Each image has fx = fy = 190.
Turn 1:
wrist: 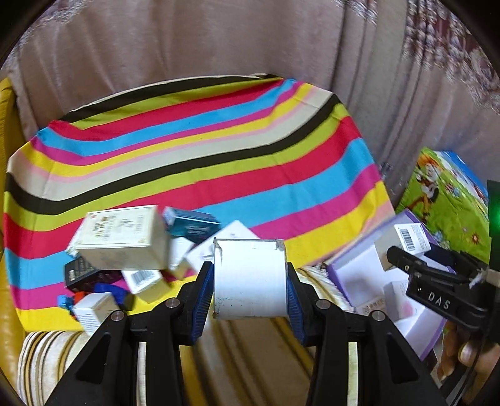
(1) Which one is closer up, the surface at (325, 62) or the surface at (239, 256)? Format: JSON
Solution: {"estimate": "surface at (239, 256)"}
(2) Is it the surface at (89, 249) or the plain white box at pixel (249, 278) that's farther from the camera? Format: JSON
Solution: {"estimate": "surface at (89, 249)"}
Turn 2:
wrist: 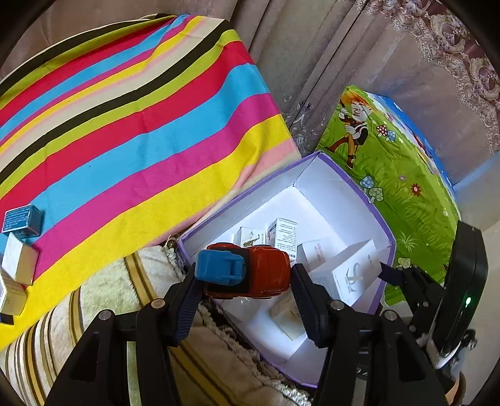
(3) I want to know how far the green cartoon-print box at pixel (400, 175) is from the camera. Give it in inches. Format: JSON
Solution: {"estimate_in": 16.3}
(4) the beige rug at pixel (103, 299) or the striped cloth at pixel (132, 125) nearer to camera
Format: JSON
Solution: {"estimate": "beige rug"}
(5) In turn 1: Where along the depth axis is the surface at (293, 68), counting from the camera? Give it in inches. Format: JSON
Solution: {"estimate_in": 19.6}
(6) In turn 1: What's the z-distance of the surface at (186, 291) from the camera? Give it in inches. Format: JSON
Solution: {"estimate_in": 3.3}
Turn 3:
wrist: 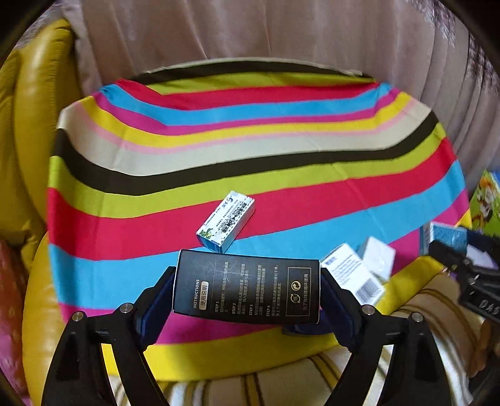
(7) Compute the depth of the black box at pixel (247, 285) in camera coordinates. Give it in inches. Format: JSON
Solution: {"estimate_in": 3.8}
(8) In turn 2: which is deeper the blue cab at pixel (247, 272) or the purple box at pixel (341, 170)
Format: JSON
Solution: {"estimate": "purple box"}
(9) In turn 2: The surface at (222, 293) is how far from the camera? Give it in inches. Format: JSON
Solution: {"estimate_in": 4.0}
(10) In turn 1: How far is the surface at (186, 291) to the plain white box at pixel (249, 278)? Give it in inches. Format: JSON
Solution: {"estimate_in": 1.4}
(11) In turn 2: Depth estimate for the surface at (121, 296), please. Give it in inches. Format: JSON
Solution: {"estimate_in": 4.4}
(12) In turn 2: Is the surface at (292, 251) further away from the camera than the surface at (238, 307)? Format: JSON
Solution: {"estimate": true}
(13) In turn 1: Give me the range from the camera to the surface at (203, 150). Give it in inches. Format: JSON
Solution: {"estimate_in": 16.7}
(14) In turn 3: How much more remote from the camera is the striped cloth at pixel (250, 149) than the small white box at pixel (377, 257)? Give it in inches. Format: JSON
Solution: {"estimate_in": 6.7}
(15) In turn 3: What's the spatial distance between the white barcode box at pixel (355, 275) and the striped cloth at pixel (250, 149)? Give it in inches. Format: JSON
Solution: {"estimate_in": 10.7}
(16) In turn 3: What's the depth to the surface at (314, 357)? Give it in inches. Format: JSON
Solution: {"estimate_in": 5.4}
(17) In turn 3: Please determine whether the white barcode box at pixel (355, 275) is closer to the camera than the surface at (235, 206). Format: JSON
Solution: {"estimate": true}
